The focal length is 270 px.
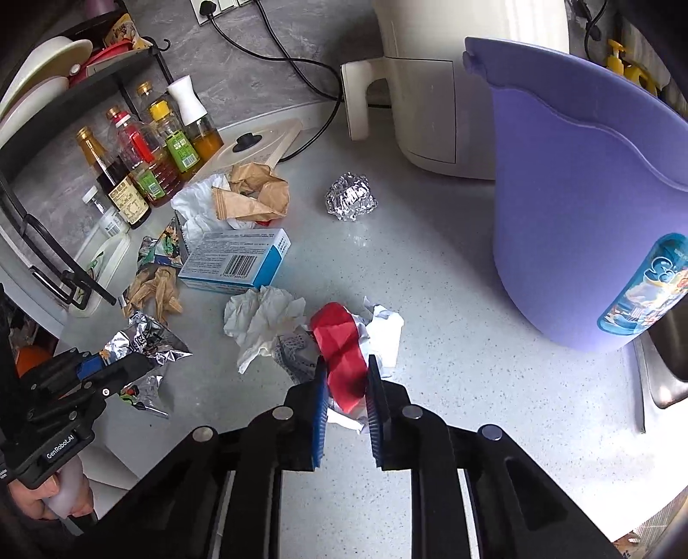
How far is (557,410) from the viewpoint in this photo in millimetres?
116

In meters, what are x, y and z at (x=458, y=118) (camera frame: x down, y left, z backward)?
(-0.162, -0.105, -0.186)

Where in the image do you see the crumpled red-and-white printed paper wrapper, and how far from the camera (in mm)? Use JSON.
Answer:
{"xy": [344, 343], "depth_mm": 114}

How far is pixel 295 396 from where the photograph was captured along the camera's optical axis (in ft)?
0.293

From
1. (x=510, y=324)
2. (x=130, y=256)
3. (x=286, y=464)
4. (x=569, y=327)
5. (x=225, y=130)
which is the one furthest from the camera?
(x=225, y=130)

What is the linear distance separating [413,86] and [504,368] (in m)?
0.249

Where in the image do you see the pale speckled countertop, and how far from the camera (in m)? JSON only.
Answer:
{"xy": [494, 409], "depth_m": 0.132}

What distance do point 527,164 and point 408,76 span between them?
174 millimetres

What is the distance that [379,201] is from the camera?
0.257m

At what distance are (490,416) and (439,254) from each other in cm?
13.0

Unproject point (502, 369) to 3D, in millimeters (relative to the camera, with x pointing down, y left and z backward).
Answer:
(48, -102, -144)

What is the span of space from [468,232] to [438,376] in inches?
5.11

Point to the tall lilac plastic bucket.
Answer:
(575, 206)

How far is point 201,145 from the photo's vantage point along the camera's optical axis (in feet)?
1.348

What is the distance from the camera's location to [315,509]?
0.120 m

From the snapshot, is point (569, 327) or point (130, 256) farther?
point (130, 256)

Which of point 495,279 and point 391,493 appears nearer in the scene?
point 391,493

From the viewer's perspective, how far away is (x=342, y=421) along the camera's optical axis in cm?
11.8

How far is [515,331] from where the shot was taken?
15.4 centimetres

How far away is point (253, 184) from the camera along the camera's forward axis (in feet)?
0.822
